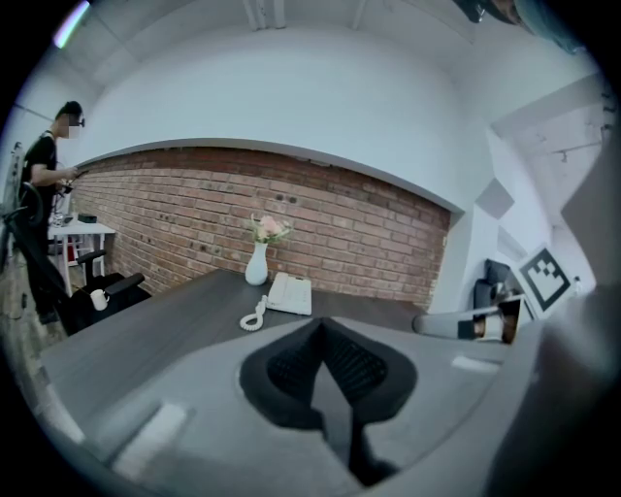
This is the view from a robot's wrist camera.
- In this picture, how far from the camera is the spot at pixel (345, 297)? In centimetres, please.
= 72.5
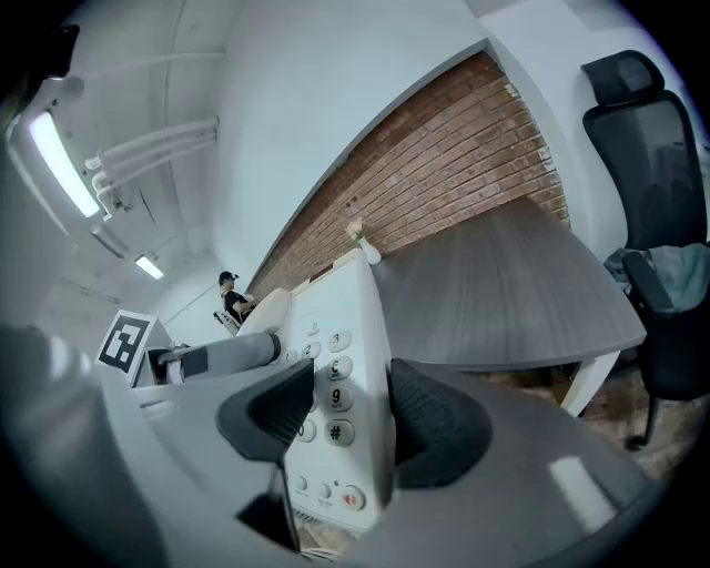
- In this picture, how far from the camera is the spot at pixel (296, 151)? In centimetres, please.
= 85.6
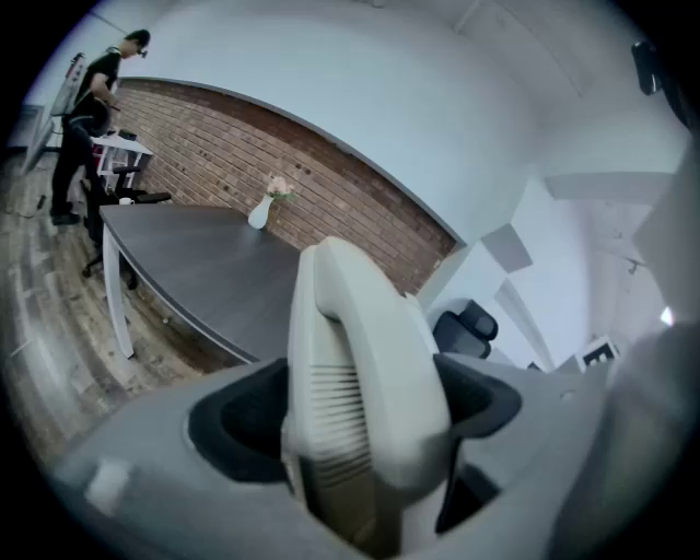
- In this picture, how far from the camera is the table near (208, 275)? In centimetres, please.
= 35.7
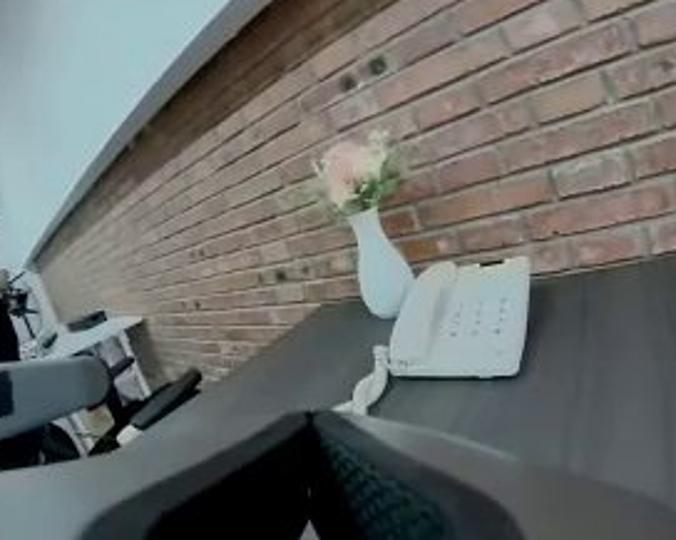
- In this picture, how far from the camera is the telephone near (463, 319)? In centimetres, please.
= 46.7
